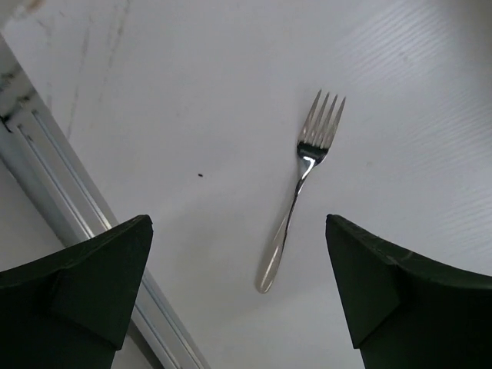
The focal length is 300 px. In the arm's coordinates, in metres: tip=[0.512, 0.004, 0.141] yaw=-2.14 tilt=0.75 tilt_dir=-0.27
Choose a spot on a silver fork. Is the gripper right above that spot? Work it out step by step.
Silver fork: at (301, 184)
Going straight down, the gripper lands at: (279, 182)
Offset right in the image ~ 0.020 m
Offset up in the image ~ -0.001 m
Image right, in the arm's axes = (cos(yaw), sin(yaw)) = (cos(-2.14), sin(-2.14)) = (-0.539, -0.842)
Image up, in the arm's axes = (-sin(yaw), cos(yaw)) = (0.842, -0.539)
Move = offset right * image right + offset up * image up = 0.020 * (-0.539, -0.842) + (-0.001) * (0.842, -0.539) = (-0.012, -0.016) m
Target = tip + move = (0.512, 0.004) + (-0.012, -0.016) = (0.500, -0.012) m
Distance to move = sqrt((-0.012)**2 + (-0.016)**2) = 0.02000 m
Lined up (within 0.02 m)? 0.02000 >= 0.02, so no
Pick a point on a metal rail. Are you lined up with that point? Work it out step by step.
Metal rail: at (54, 184)
Going straight down, the gripper lands at: (279, 182)
Offset right in the image ~ -0.268 m
Offset up in the image ~ -0.014 m
Image right, in the arm's axes = (cos(yaw), sin(yaw)) = (cos(-2.14), sin(-2.14)) = (-0.539, -0.842)
Image up, in the arm's axes = (-sin(yaw), cos(yaw)) = (0.842, -0.539)
Move = offset right * image right + offset up * image up = -0.268 * (-0.539, -0.842) + (-0.014) * (0.842, -0.539) = (0.133, 0.233) m
Target = tip + move = (0.512, 0.004) + (0.133, 0.233) = (0.645, 0.237) m
Distance to move = sqrt(0.133**2 + 0.233**2) = 0.268 m
Lined up (within 0.02 m)? 0.268 >= 0.02, so no
